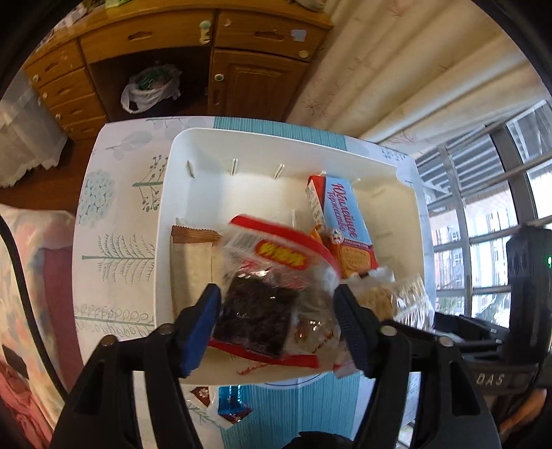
How far does the camera sit from the spot at pixel (235, 392)? 20.4 centimeters
Which is closer to the camera if you compare the spot at pixel (97, 208) and the spot at pixel (376, 85)? the spot at pixel (97, 208)
Judging by depth only, is the spot at pixel (271, 405) nearer to the viewer than the spot at pixel (231, 266)? (Y/N) N
Checking: how far is the spot at pixel (245, 414) from my camera right now? 21.6 centimeters
Please report the distance between the lens and the spot at pixel (252, 341). 9.5 centimeters
